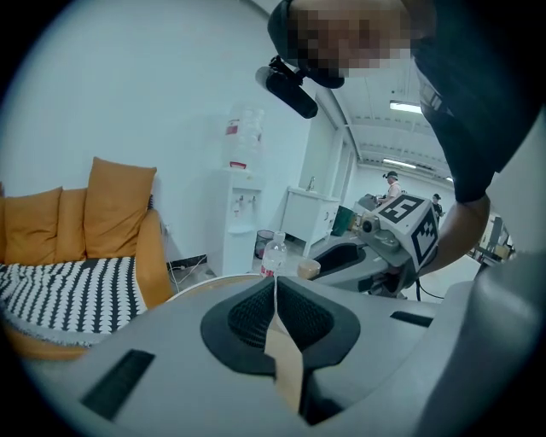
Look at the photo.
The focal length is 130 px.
the depth at point <257, 216>?
approximately 1.07 metres
Given 3 metres, is point <267, 148> nearer the camera than that?
yes
Between point <316, 139> and point <342, 174>, which is nearer the lens?
point <316, 139>
What's the depth to point <228, 106>?
approximately 0.86 metres
How far does the camera sit from point <259, 262>?
approximately 1.44 metres
Estimate the distance that separates point <228, 106> and point <316, 139>.
approximately 2.02 metres
